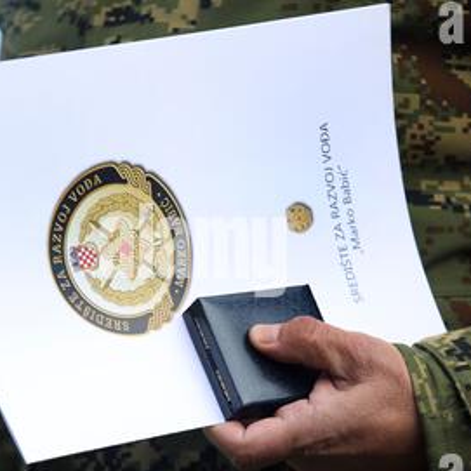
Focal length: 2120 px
<question>How much distance lies between the surface at (270,320) and the black leather badge case at (238,357), point to point? In millimeters, please.</question>
<answer>28 millimeters</answer>
<question>Checking: how far is the surface at (186,4) from the surface at (223,358)? In millimeters, please.</question>
<answer>247 millimeters</answer>
<question>Where along the depth axis is the black leather badge case at (238,357), counting from the camera? In millimeters, please.</question>
<answer>1074 millimeters</answer>
<question>What depth would a depth sensor at the camera report for the surface at (270,320)? In millimeters, please.</question>
<answer>1088 millimeters</answer>
